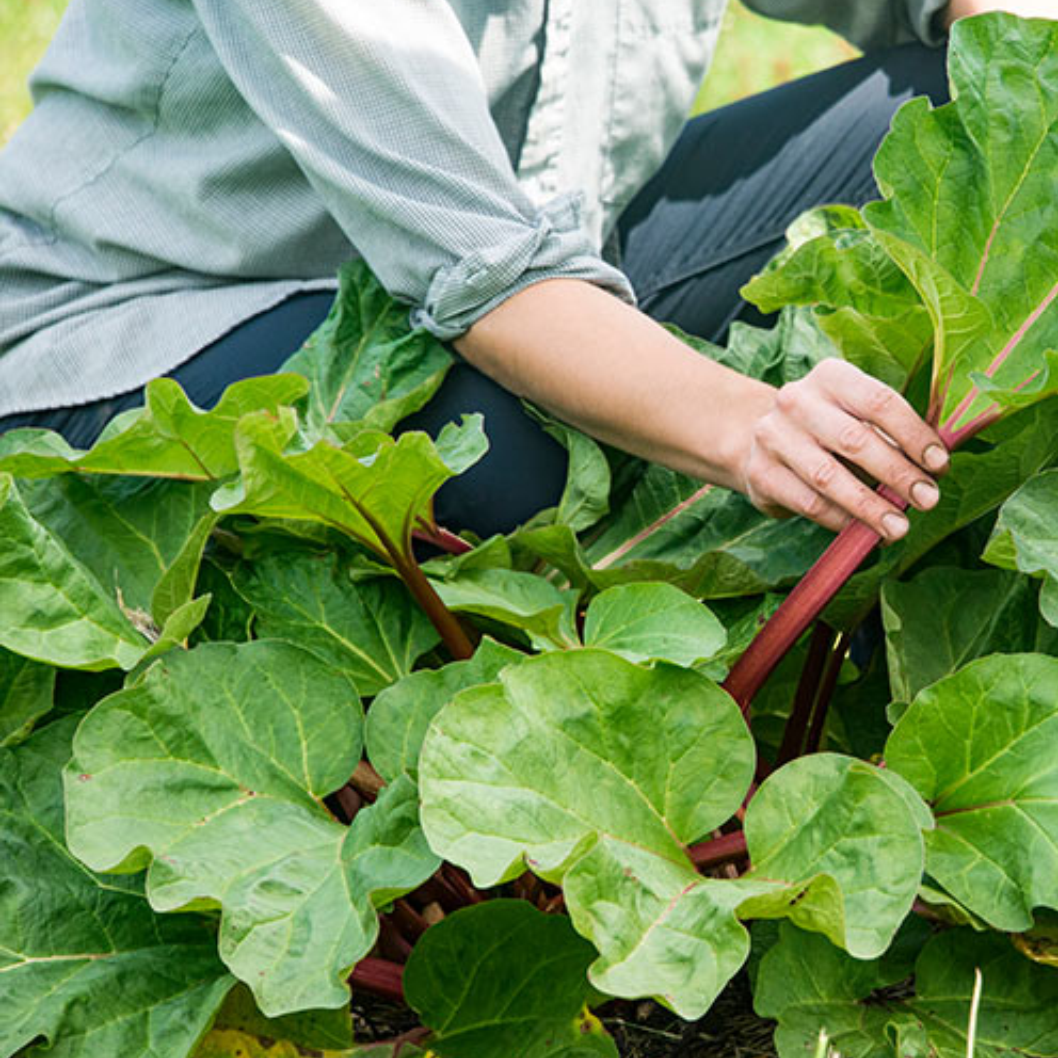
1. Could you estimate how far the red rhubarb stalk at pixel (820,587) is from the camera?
1.66 metres.
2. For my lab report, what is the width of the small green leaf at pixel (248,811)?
It's about 0.20 metres across.
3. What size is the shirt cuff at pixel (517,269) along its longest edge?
It's about 0.13 metres long.
